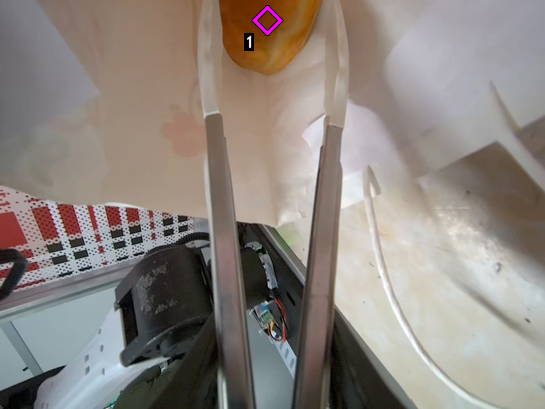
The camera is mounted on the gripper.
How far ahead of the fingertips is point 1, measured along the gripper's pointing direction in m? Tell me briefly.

0.103 metres from the fingertips.

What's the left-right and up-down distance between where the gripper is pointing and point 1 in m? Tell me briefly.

It needs 0.000 metres left and 0.105 metres up.

